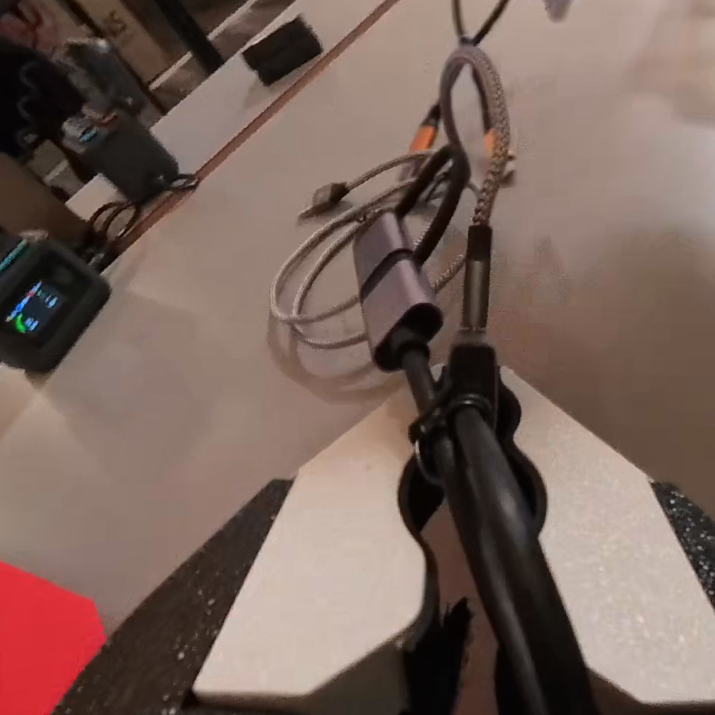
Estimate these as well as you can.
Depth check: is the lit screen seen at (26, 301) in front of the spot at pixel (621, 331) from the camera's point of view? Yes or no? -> no
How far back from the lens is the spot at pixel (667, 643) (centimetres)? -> 5.9 centimetres or so.
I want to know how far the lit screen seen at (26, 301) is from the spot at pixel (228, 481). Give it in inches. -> 8.2 inches or so.
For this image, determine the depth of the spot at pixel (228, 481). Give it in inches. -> 9.9 inches from the camera.
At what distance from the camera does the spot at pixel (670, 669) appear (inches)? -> Roughly 2.2 inches from the viewpoint.
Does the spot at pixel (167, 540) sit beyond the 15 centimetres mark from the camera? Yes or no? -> yes
